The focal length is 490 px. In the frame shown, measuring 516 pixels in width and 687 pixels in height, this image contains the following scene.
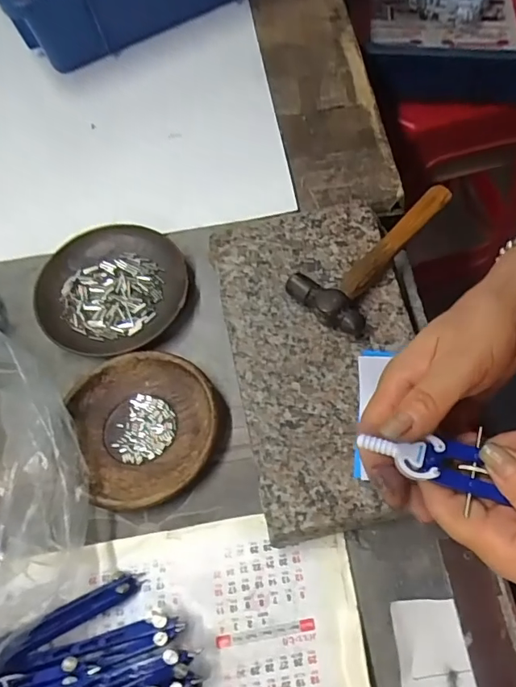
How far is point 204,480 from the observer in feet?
1.144

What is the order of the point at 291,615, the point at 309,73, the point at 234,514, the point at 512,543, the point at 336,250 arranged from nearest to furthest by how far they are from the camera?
the point at 512,543 < the point at 291,615 < the point at 234,514 < the point at 336,250 < the point at 309,73

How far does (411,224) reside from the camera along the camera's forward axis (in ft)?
1.243

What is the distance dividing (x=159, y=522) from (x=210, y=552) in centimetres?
4.3

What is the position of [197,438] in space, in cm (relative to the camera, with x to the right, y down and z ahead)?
(-4.0, 7.0, 35.3)

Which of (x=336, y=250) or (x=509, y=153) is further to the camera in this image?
(x=509, y=153)

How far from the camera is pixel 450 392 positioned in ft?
0.769

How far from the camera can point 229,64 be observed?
0.617 meters

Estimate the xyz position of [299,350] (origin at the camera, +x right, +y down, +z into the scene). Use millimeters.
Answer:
(33, 7, 355)

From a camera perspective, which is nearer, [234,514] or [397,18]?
[234,514]

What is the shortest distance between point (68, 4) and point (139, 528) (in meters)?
0.477

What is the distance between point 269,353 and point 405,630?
20.5 centimetres

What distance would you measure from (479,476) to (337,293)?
0.165 meters

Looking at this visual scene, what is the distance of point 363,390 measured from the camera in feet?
1.087

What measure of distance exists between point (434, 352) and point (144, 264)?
264mm

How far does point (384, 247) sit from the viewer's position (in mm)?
371

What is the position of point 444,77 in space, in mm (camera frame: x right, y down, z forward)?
(241, -331, 629)

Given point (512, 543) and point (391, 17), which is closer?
point (512, 543)

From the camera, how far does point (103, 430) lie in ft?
1.211

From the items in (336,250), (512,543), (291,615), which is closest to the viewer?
(512,543)

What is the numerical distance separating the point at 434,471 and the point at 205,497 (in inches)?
6.76

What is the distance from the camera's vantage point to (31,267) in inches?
17.69

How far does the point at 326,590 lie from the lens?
11.79 inches
